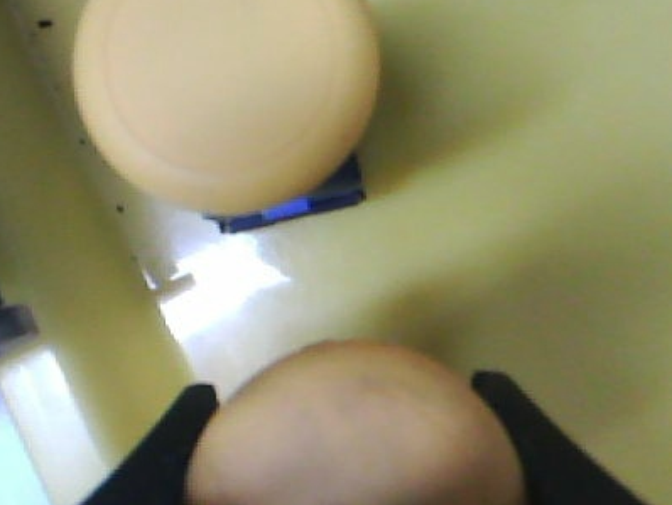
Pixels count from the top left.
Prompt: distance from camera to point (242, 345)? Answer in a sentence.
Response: Measured from the camera, point (242, 345) is 177 millimetres away.

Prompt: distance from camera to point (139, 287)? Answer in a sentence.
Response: Measured from the camera, point (139, 287) is 176 millimetres away.

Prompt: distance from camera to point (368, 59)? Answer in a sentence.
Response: Measured from the camera, point (368, 59) is 103 millimetres away.

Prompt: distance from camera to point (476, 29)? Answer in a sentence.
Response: Measured from the camera, point (476, 29) is 176 millimetres away.

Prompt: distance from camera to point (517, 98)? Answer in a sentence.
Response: Measured from the camera, point (517, 98) is 175 millimetres away.

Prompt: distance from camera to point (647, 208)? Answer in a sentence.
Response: Measured from the camera, point (647, 208) is 173 millimetres away.

